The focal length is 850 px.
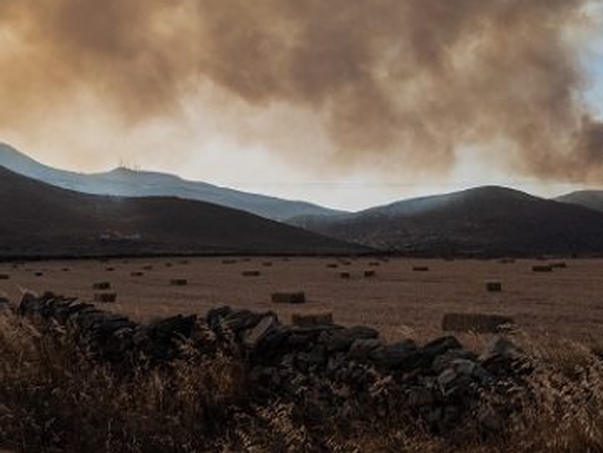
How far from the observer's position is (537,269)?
44.0 meters

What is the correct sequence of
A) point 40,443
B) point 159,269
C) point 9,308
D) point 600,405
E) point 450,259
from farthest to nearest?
point 450,259
point 159,269
point 9,308
point 40,443
point 600,405

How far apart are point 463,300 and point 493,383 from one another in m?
16.4

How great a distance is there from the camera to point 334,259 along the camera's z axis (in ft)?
238

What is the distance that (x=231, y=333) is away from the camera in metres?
12.8

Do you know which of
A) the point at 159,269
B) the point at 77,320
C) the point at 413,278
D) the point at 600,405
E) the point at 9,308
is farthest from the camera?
the point at 159,269

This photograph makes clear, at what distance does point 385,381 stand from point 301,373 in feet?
6.02

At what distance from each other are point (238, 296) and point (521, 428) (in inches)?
868

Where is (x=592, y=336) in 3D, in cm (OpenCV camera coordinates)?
(434, 166, 1237)

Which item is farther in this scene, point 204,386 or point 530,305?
point 530,305

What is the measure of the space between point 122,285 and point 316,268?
16369mm

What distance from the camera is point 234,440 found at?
10.4m

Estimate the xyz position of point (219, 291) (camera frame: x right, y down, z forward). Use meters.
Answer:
(-3.05, 2.50, 33.14)

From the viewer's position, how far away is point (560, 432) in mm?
7685

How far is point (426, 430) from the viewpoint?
919 cm

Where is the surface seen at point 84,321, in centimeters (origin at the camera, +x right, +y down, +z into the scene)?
(-390, 173, 1604)

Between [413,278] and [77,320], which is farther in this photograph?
[413,278]

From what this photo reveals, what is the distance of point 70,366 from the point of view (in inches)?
549

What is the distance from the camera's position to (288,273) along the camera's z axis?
48.2 meters

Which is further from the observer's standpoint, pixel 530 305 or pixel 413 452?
pixel 530 305

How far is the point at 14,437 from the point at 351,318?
385 inches

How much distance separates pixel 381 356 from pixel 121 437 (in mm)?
3221

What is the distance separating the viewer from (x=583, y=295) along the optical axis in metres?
25.4
